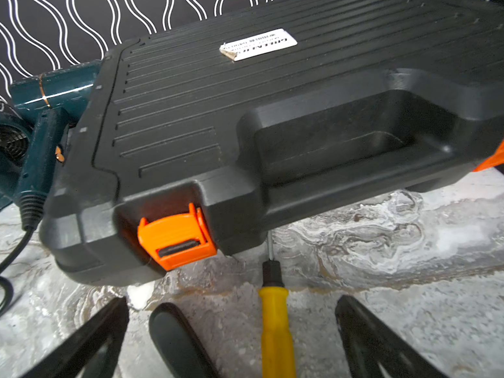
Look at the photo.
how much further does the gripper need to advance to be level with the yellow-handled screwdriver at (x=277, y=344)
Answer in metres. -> 0.005m.
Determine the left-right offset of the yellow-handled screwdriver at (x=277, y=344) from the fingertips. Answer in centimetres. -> Right 2.2cm.
